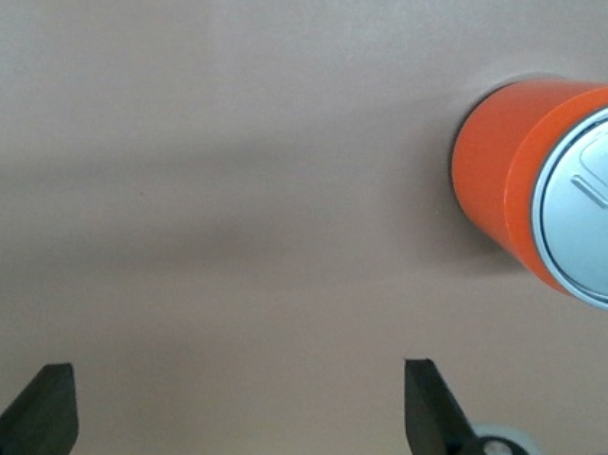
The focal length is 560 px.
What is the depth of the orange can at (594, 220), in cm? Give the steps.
True size ≈ 17.2 cm
Endpoints: (594, 83), (594, 304)
Size in the image = 304 − 83 = 221 px
Distance from the camera = focal length × true size / size in the image = 560 × 17.2 / 221 = 43.6 cm
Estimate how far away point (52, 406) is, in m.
0.135
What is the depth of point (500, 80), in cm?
59.3
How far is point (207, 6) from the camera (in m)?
0.595
